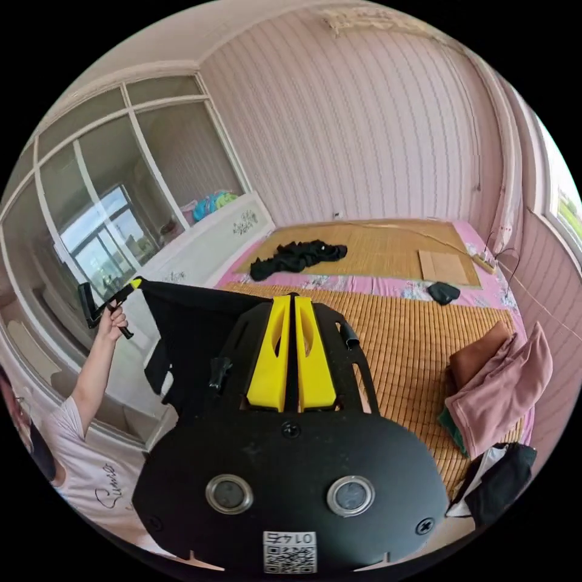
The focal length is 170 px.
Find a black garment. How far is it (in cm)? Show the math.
Pixel: (294, 257)
Opposite edges: (249, 269), (340, 245)
Size in pixels = sqrt((340 - 249)^2 + (269 - 245)^2) = 94 px
Real size: about 82.6 cm
Distance = focal length * real size / size in pixels = 170 * 82.6 / 94 = 149.4 cm
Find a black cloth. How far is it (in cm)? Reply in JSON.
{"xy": [443, 294], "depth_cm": 73.2}
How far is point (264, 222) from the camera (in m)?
2.098
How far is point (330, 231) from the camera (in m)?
1.661
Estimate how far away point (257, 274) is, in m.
1.455
